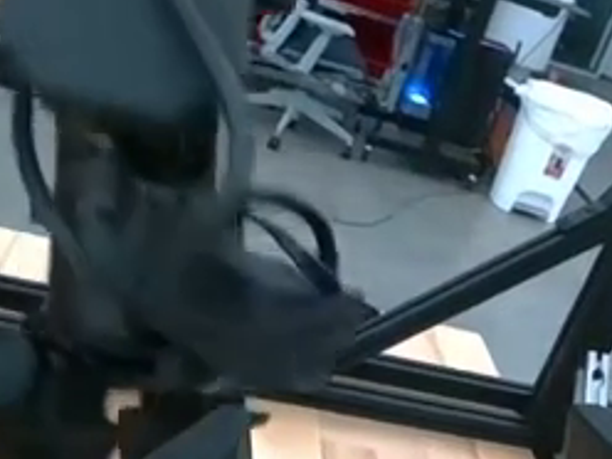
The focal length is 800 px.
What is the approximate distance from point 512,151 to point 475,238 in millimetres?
539

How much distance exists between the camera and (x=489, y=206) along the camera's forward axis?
3.900 m

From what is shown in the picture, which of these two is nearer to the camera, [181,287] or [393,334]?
[181,287]

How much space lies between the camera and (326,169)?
3697mm

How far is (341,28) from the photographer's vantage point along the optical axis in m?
3.809

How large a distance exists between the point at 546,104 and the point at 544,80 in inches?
23.46

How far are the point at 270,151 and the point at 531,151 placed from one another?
1.216 meters

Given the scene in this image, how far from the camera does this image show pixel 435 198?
378.1 centimetres

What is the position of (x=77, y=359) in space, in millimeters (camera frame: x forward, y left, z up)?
(253, 72, -41)

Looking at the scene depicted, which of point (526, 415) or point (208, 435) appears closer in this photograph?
point (208, 435)

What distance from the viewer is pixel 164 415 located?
0.278 m

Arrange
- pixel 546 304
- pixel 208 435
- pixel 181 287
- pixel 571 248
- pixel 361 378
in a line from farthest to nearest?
1. pixel 546 304
2. pixel 361 378
3. pixel 571 248
4. pixel 181 287
5. pixel 208 435

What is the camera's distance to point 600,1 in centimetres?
495.8

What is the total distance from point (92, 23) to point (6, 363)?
97 millimetres

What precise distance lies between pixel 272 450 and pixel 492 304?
2.394 meters

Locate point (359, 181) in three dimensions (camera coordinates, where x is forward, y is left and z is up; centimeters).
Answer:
(368.3, -24.5, 21.2)

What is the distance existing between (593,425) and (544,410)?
1.979 feet

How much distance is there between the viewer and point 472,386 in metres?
0.698

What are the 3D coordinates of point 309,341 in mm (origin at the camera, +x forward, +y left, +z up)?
(253, -1, -36)

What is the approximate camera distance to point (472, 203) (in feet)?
12.676

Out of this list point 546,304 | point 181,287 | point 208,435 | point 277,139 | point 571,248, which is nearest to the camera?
point 208,435

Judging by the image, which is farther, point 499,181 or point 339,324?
point 499,181

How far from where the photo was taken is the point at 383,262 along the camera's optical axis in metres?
2.965
